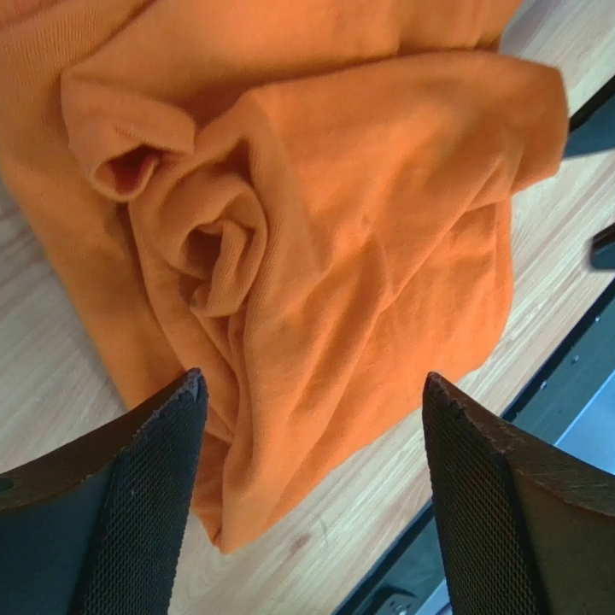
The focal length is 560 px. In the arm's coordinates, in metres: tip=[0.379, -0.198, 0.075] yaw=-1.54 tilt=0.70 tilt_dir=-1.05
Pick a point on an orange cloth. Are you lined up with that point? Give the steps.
Orange cloth: at (267, 155)
Spot straight below the gripper: (271, 346)
Offset right in the picture ~ 0.005 m
Offset up in the picture ~ 0.054 m
Picture right, in the arm's axes = (cos(yaw), sin(yaw)) = (cos(-1.54), sin(-1.54)) = (0.031, -1.000)
Picture up, in the arm's axes = (-sin(yaw), cos(yaw)) = (1.000, 0.031)
Move = offset right * picture right + offset up * picture up = 0.005 * (0.031, -1.000) + 0.054 * (1.000, 0.031) = (0.054, -0.003) m
New position = tip + move = (0.379, -0.198) + (0.054, -0.003) = (0.433, -0.201) m
Length of the move = sqrt(0.054**2 + (-0.003)**2) = 0.054 m
Lined up (within 0.02 m)? 0.054 >= 0.02, so no
